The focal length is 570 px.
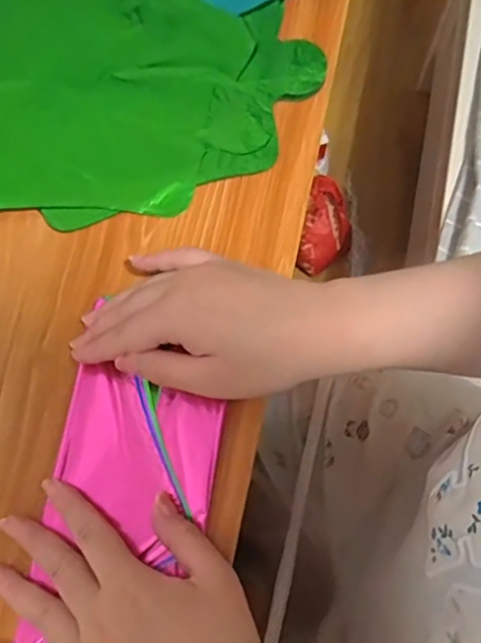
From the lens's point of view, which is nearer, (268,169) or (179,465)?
(179,465)

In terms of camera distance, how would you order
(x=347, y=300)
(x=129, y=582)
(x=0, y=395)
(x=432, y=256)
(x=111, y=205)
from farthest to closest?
1. (x=432, y=256)
2. (x=111, y=205)
3. (x=0, y=395)
4. (x=347, y=300)
5. (x=129, y=582)

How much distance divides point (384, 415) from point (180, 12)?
0.379 metres

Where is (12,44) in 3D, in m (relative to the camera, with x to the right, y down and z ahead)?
(-0.169, -0.201, 0.441)

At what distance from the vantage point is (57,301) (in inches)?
14.96

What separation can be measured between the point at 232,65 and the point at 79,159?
128 mm

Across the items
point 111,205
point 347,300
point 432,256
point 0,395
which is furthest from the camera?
point 432,256

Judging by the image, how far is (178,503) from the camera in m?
0.323

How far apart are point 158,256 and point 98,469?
137mm

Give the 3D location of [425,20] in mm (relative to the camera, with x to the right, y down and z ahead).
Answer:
(458, -739, 1503)

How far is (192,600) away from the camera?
273 millimetres

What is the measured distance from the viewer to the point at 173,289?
0.317 metres

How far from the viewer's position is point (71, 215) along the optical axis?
39.4cm

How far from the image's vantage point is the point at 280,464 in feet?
1.911

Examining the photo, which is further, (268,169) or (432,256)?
(432,256)

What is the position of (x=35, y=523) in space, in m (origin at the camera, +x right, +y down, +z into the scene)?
(-0.119, 0.117, 0.317)

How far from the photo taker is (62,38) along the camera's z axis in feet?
1.466

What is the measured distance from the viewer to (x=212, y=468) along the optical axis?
13.13 inches

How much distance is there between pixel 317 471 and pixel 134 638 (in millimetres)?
312

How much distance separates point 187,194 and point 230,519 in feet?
0.717

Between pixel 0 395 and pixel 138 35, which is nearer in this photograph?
pixel 0 395

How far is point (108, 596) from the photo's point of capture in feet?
0.897

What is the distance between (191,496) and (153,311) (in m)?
0.111
